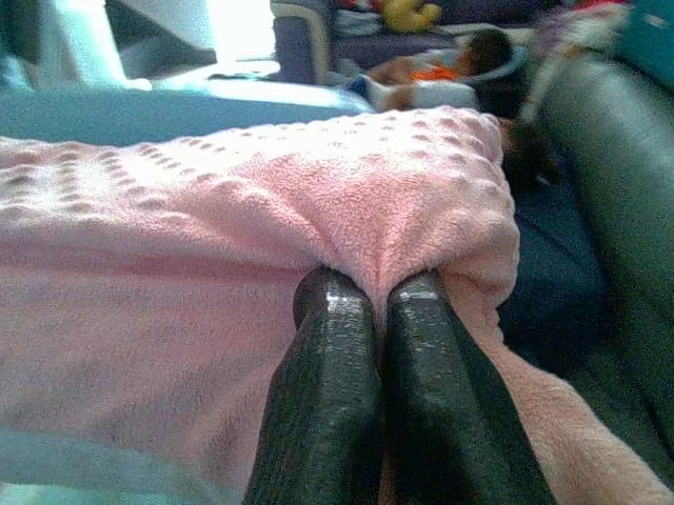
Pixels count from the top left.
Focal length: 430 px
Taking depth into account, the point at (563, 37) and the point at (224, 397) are 1.268 m apart.
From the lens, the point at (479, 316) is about 0.102 m away.
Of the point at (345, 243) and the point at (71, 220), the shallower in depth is the point at (345, 243).
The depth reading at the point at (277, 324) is 0.104 m.
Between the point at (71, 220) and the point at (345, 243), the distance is 0.079 m.
